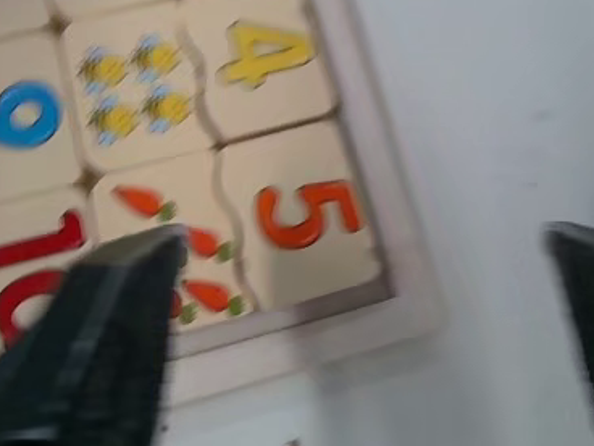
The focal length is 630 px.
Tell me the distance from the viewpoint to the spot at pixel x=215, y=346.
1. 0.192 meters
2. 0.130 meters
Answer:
2
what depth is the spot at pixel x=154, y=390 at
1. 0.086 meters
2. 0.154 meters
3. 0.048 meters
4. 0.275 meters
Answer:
1
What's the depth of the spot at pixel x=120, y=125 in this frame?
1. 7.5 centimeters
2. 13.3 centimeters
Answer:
2
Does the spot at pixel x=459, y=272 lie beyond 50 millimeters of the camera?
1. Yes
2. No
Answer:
1
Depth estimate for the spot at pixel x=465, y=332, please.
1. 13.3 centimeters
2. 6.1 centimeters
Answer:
1
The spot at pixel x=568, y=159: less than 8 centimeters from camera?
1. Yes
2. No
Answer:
2
